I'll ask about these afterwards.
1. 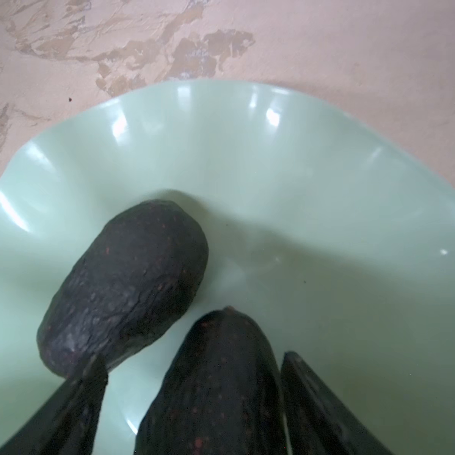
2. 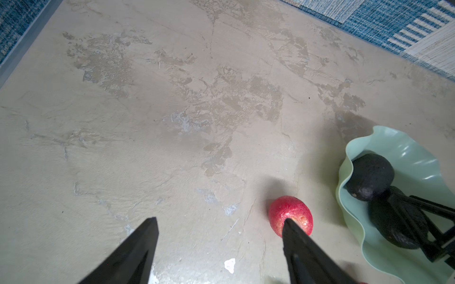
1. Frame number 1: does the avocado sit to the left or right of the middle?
left
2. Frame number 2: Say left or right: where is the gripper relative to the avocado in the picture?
left
